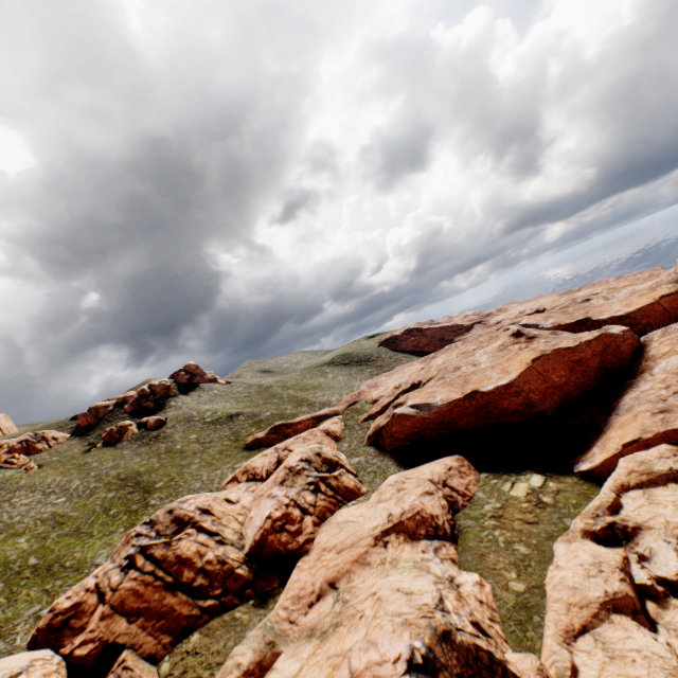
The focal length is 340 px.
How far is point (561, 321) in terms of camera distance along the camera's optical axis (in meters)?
66.2

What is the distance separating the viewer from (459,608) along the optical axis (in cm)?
2094

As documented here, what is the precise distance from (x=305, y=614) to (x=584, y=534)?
76.0 ft

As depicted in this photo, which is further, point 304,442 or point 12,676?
point 304,442

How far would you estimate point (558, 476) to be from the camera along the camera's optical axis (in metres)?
36.2

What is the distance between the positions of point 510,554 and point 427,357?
52.1 m

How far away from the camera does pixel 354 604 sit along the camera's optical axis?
79.1 ft

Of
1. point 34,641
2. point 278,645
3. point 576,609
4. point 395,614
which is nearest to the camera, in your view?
point 395,614

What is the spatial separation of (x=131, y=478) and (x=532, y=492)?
57.1m

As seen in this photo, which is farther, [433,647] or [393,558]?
[393,558]

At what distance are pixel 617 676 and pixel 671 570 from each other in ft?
29.3

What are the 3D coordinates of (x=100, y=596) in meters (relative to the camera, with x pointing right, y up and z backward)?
(-20.29, -21.91, -28.80)

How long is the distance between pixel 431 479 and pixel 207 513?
2451 centimetres

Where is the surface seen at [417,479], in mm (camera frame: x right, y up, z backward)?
(8621, -15333, -37031)

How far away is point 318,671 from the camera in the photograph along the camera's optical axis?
21.0m

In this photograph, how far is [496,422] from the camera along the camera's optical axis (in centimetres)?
4750

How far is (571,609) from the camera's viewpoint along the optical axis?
21875 mm

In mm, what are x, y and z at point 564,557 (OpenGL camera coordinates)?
(17691, -17192, -26641)

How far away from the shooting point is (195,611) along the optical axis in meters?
28.8

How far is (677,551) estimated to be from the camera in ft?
76.3

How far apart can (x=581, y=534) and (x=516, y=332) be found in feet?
135

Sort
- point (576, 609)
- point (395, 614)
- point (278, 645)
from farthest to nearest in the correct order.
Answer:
point (278, 645), point (576, 609), point (395, 614)

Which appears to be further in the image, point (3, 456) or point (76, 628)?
point (3, 456)
